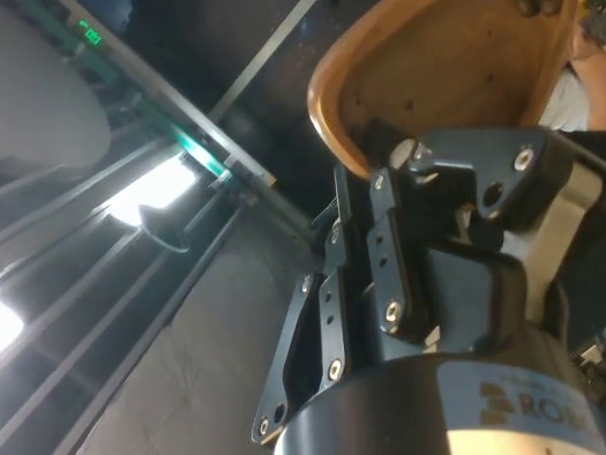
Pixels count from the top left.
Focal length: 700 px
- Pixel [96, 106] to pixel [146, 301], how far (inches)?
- approx. 47.0in
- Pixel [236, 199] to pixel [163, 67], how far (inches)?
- approx. 33.6in
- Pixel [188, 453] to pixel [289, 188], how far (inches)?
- approx. 78.3in
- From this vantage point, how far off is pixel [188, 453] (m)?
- approx. 2.309m
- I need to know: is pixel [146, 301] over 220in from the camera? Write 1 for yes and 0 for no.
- 0
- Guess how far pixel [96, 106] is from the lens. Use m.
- approx. 3.468m
